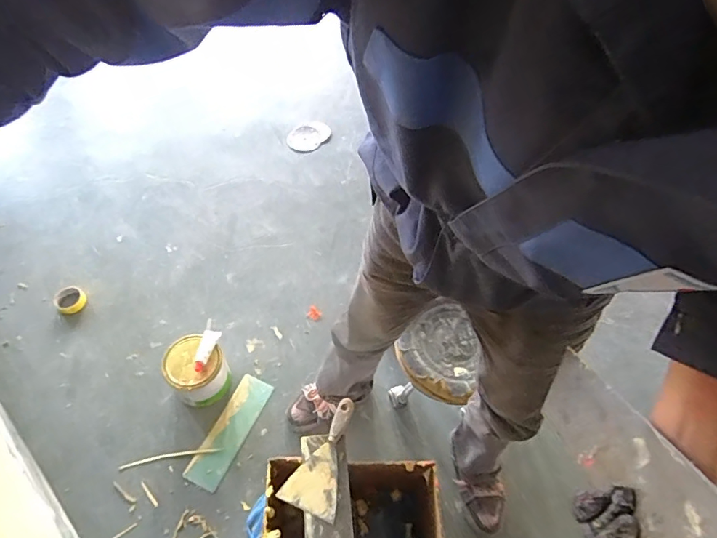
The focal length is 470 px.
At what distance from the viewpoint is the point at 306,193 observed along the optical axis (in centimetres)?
181.5

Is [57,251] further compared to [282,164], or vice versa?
[282,164]

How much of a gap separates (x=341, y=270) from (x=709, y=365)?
125.9 centimetres

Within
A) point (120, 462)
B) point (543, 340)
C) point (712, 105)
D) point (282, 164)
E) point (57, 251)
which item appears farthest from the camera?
point (282, 164)

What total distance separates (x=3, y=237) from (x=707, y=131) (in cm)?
188.6

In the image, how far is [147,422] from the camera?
4.168ft

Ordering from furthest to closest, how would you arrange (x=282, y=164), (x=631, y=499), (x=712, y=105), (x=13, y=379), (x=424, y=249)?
(x=282, y=164) > (x=13, y=379) > (x=424, y=249) > (x=631, y=499) > (x=712, y=105)

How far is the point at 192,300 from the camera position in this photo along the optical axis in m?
1.519

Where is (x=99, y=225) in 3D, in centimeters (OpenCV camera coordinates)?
(-95.8, -16.0, 168.7)

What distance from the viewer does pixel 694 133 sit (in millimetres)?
179

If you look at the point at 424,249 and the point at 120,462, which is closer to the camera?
the point at 424,249

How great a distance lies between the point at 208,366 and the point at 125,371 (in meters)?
0.314

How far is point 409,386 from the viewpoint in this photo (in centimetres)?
127.2

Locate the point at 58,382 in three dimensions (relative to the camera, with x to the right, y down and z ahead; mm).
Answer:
(-885, 333, 1338)

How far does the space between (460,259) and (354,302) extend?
1.255 feet

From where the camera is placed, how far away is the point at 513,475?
121.1 centimetres

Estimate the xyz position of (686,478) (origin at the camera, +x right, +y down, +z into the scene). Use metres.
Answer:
(0.237, 0.152, 0.354)

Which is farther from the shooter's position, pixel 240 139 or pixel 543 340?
pixel 240 139

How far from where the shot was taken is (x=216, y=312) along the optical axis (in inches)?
59.26

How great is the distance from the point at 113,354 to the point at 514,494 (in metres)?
1.190

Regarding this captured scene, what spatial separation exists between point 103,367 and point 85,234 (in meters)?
0.567

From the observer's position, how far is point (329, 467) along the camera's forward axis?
0.896 m

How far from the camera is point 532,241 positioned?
291 mm
